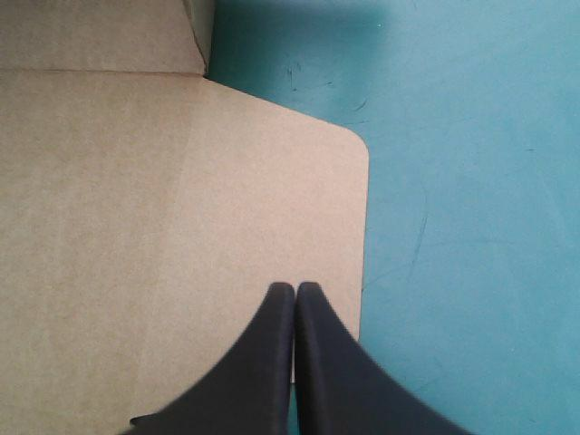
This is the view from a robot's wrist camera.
> Okay, pixel (98, 414) versus pixel (387, 150): which one's closer to the camera?
pixel (98, 414)
> Find the depth of pixel (169, 91).
25.0 centimeters
> Need to know if pixel (160, 417) is further from the camera than pixel (89, 355).
no
> What depth would a depth sensor at the camera report for pixel (356, 389)?
7.2 centimeters
> distance camera pixel (73, 189)
23.2 centimeters
> What's the 3D distance pixel (89, 355) to pixel (387, 150)?
17.0 centimeters
> Estimate how far pixel (73, 189) lies from pixel (98, 414) in the physical scene.
10.8 centimeters
> Straight-line distance, pixel (356, 389) to pixel (160, 417)?
3.0 centimeters
